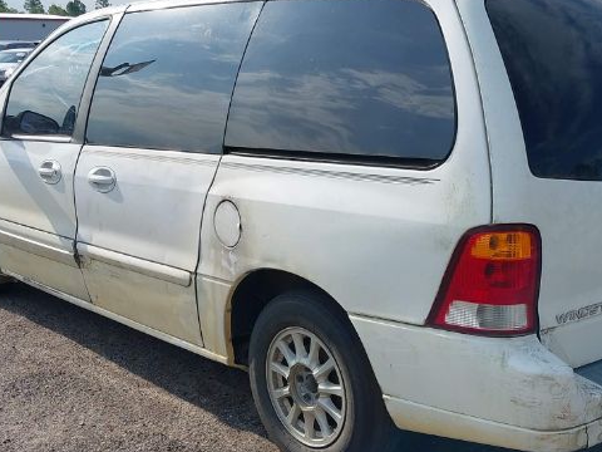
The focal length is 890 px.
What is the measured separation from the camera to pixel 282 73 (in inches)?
143

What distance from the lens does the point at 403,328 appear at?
302 centimetres

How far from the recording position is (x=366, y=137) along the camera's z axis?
322 cm

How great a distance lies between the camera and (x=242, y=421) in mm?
4148

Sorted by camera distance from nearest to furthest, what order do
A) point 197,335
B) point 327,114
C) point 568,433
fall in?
point 568,433 → point 327,114 → point 197,335

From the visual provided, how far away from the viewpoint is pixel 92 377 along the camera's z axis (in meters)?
4.71

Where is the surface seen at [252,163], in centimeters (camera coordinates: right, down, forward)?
(-19, -25, 362)

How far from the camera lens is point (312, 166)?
132 inches

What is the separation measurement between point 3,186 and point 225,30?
79.7 inches

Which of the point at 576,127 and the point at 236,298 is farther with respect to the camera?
the point at 236,298

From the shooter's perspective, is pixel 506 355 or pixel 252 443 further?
pixel 252 443

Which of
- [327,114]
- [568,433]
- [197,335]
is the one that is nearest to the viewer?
[568,433]

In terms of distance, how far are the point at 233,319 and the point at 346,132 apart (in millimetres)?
1018

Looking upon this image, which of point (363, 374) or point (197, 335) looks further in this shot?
point (197, 335)

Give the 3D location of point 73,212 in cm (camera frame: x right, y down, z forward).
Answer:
(-116, -7, 464)

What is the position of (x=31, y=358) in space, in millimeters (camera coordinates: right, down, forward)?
(-1470, 726, 4997)

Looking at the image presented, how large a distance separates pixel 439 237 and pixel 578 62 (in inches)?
33.2

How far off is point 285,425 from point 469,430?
0.96 meters

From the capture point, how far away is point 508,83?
294 cm

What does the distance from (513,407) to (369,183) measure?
909 mm

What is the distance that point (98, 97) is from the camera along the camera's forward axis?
15.0ft

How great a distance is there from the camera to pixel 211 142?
3852 millimetres

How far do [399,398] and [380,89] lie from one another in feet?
3.63
